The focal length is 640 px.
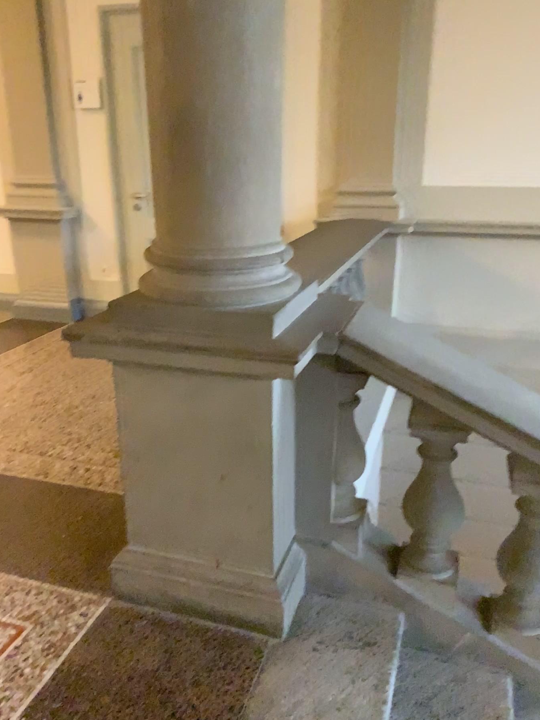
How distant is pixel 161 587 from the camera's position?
1939 millimetres

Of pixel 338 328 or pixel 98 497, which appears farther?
pixel 98 497

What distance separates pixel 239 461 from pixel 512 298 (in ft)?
9.86

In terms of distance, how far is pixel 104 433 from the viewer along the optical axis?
10.4ft

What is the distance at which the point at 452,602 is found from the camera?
2034mm

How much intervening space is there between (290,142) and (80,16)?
1.78m

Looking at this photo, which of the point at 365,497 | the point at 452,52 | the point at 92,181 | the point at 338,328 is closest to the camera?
the point at 338,328

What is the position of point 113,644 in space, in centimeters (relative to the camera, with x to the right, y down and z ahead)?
(-45, 82, 184)

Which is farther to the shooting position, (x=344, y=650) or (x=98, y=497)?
(x=98, y=497)

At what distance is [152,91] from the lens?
161 cm

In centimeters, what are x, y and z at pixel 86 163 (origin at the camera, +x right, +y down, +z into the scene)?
(-138, -147, 478)

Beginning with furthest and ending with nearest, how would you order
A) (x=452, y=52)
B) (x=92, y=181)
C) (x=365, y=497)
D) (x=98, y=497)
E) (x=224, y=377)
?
(x=92, y=181) → (x=452, y=52) → (x=98, y=497) → (x=365, y=497) → (x=224, y=377)

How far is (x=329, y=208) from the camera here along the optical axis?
4.29 metres

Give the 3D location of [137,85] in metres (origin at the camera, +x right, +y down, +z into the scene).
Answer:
(-0.93, -1.93, 4.48)

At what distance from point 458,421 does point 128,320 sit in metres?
0.94

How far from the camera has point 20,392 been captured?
3.67m

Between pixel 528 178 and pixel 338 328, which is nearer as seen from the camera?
pixel 338 328

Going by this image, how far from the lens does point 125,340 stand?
1674 mm

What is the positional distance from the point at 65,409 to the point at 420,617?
85.8 inches

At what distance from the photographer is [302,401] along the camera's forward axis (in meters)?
1.88

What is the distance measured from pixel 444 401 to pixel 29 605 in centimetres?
141

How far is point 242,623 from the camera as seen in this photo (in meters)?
1.91

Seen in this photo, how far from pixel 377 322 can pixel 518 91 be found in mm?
2733
